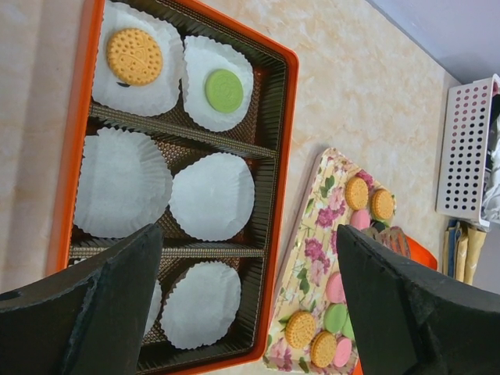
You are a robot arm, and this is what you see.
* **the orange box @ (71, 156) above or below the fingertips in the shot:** above
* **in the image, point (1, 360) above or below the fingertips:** below
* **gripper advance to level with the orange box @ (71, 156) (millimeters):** 85
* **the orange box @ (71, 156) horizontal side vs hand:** left
